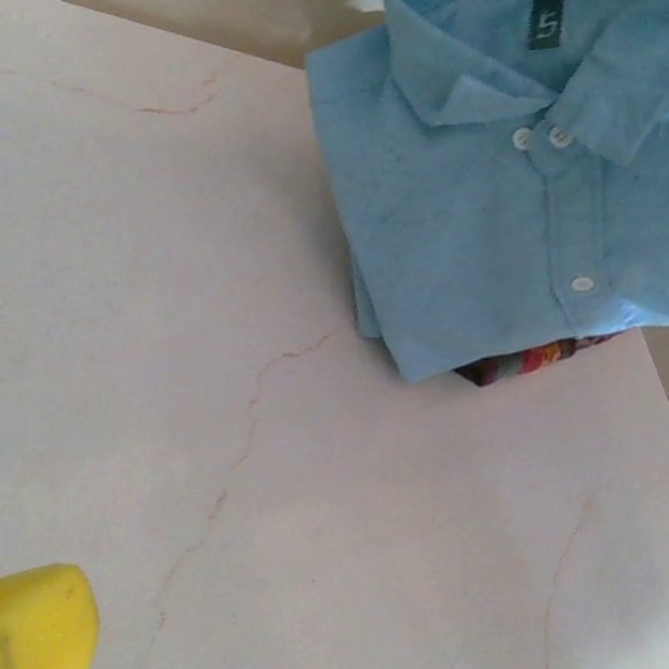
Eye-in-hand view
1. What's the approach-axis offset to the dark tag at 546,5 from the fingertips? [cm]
29.1 cm
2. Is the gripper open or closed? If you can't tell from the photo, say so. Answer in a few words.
Can't tell from this view
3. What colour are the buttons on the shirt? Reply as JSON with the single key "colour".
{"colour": "white"}
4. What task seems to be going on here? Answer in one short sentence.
The robot seems to be handling or stacking folded clothes.
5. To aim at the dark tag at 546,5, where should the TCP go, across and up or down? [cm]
right by 6.9 cm and up by 9.5 cm
